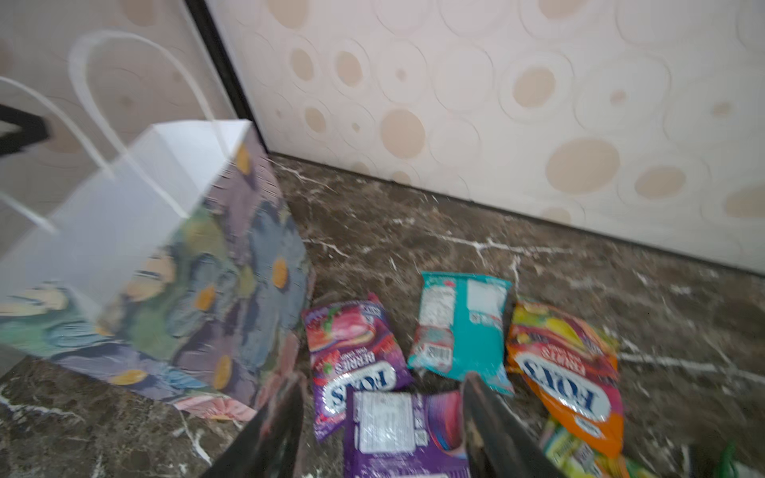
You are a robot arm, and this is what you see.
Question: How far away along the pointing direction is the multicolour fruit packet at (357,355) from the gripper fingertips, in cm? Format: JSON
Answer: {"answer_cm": 18.7}

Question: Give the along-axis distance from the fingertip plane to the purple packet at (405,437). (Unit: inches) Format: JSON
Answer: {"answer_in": 4.2}

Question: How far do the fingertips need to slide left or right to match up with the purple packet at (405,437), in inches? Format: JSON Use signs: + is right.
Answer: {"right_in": 1.1}

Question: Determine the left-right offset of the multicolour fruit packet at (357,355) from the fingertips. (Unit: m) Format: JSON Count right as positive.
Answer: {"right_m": -0.030}

